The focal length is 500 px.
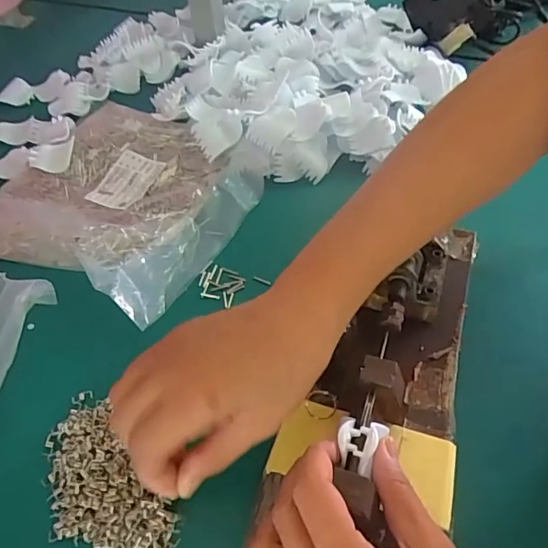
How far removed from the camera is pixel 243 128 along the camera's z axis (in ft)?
1.579

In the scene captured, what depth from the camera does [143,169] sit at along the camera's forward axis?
47.9 cm

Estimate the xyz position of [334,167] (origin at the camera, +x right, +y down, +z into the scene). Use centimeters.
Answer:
(5.8, -10.2, 48.1)

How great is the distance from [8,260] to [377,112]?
35.5cm

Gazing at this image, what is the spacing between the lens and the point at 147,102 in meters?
0.559

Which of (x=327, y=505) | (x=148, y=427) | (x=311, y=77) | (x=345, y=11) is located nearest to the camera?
(x=327, y=505)

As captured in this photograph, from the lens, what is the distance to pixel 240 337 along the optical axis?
0.258 metres

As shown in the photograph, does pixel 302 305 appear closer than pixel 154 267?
Yes

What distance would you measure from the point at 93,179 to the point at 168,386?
0.976 feet

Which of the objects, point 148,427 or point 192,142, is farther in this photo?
point 192,142

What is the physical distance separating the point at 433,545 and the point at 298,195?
31.0 centimetres

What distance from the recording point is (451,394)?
0.329 metres

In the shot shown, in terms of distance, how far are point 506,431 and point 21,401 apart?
1.082 feet

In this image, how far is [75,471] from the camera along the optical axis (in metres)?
0.308

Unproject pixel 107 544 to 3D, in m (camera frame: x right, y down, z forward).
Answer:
(-0.096, 0.157, 0.286)

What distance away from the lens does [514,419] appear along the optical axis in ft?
1.054

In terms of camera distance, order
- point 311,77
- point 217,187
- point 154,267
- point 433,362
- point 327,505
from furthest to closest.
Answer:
point 311,77 > point 217,187 > point 154,267 > point 433,362 > point 327,505

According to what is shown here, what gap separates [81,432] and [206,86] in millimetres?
376

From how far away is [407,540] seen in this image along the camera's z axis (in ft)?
0.779

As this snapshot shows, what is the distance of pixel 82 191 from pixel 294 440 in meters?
0.311

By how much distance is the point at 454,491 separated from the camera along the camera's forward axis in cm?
29.0

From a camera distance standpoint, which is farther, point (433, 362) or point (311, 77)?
point (311, 77)

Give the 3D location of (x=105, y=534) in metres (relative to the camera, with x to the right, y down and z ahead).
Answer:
(-0.098, 0.152, 0.288)
